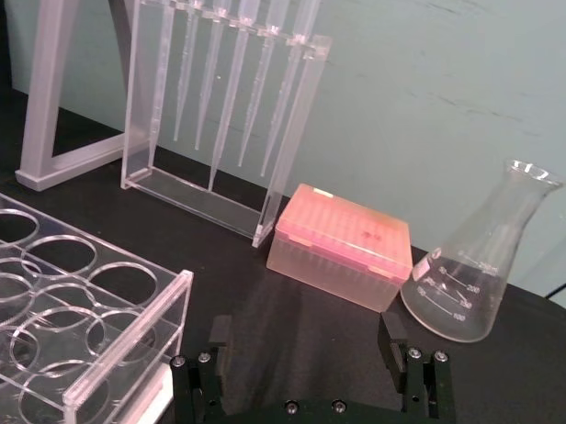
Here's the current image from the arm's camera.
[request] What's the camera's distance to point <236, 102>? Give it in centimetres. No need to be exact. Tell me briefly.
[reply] Close to 72 cm.
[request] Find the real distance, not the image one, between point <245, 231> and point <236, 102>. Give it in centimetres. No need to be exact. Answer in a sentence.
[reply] It comes to 44 cm.
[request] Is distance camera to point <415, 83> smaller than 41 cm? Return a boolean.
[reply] False
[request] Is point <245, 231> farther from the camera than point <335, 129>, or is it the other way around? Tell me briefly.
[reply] Farther: point <335, 129>
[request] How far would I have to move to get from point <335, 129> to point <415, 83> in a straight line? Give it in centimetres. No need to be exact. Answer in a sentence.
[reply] That's roughly 16 cm.
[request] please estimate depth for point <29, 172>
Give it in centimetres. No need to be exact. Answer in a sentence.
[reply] It's 32 cm away.
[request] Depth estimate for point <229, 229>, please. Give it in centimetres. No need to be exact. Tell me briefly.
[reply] About 36 cm.
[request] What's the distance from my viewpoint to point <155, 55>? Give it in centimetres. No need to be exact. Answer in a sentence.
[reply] It's about 32 cm away.
